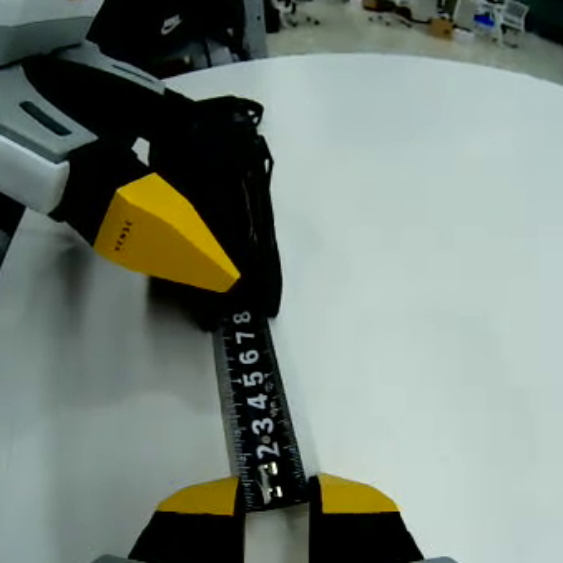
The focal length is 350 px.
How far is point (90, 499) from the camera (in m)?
0.123
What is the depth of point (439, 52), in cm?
233.2
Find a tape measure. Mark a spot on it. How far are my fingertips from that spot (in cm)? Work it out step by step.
Where the fingertips would meet: at (289, 463), depth: about 12.5 cm
Tape measure: at (264, 452), depth: about 11.2 cm
Forward = object depth - fingertip depth = 11.2 - 12.5 = -1.3 cm
Right of the fingertips: about -0.9 cm
Down from the fingertips: about -1.1 cm
Straight-line distance = sqrt(forward^2 + right^2 + down^2) = sqrt((-1.3)^2 + (-0.9)^2 + (-1.1)^2) = 1.9 cm
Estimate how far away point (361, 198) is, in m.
0.209
